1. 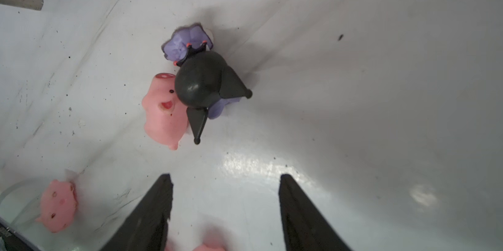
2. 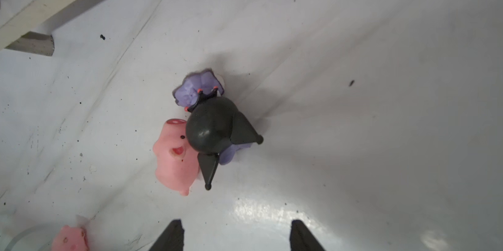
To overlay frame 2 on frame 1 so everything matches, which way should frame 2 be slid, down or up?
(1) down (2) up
(2)
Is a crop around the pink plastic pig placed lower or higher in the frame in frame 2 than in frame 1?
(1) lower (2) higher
(1)
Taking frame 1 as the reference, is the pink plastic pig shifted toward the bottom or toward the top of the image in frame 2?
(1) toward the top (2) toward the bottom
(2)
